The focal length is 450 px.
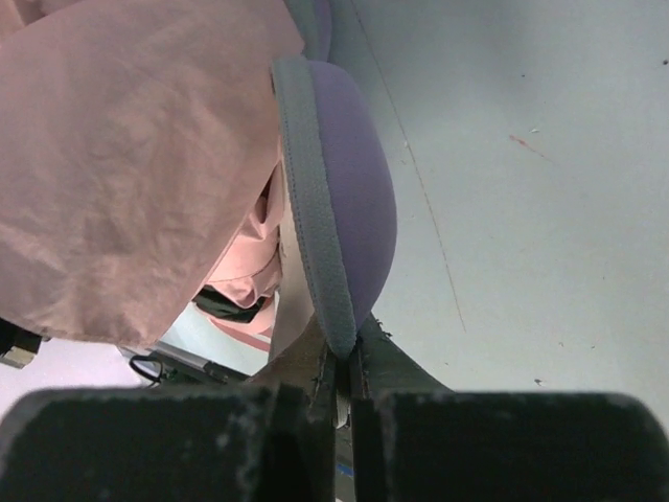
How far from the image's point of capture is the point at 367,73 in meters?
0.15

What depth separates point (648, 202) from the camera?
0.378 ft

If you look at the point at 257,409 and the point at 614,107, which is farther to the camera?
the point at 614,107

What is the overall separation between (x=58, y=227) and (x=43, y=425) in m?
0.10

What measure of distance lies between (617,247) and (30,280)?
6.30 inches

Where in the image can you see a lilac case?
[359,188]

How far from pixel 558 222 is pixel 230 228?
9.9 centimetres

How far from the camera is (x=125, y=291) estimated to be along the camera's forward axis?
0.12 metres

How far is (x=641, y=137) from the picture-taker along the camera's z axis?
0.11 meters

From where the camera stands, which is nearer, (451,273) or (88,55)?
(88,55)

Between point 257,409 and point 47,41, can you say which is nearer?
point 257,409

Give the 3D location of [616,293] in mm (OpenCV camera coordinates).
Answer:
(86, 13, 134)

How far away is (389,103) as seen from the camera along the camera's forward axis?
0.15 m

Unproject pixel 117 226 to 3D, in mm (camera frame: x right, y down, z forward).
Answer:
(-56, -6, 117)

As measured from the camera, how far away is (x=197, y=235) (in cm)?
12.9

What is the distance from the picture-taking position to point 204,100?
11.4cm

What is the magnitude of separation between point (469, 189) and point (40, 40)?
0.13 meters

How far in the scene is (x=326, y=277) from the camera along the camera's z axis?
0.305ft
